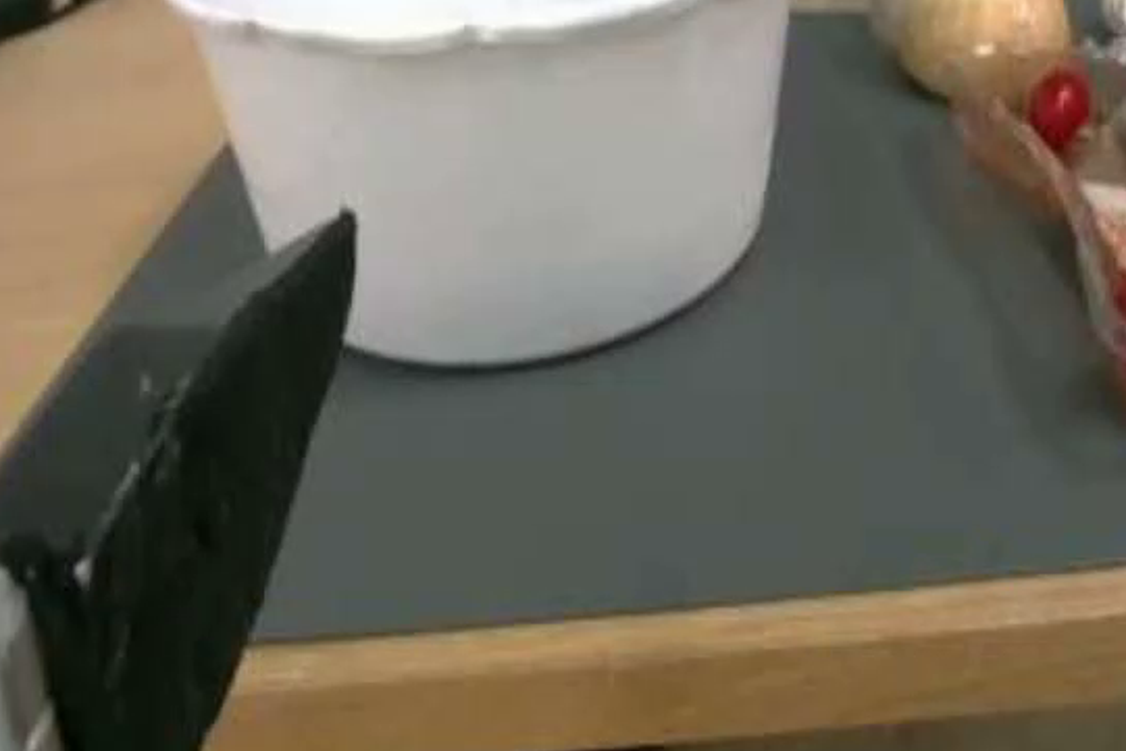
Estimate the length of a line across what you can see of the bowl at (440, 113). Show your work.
Physical span: about 18.1 cm
Endpoints: (229, 139), (781, 73)
Apparent span = sqrt((781 - 229)^2 + (139 - 73)^2) = 556 px
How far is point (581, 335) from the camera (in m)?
0.336
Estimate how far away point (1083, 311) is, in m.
0.337
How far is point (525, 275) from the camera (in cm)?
31.9
